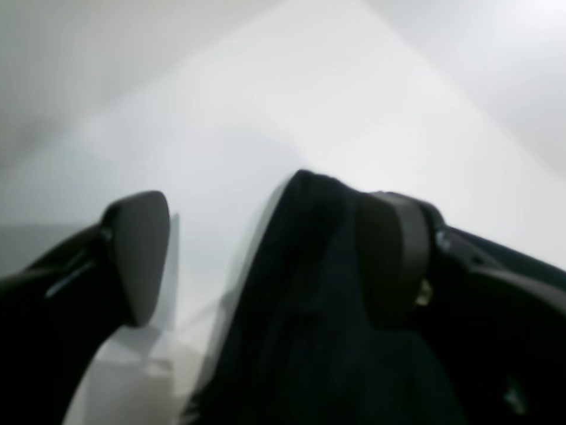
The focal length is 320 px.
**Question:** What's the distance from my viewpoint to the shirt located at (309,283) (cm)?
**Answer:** About 13.3 centimetres from the camera.

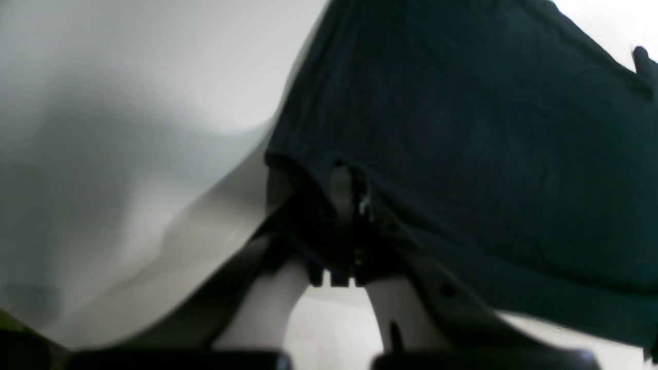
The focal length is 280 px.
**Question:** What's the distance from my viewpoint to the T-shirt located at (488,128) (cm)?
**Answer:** About 26.1 centimetres from the camera.

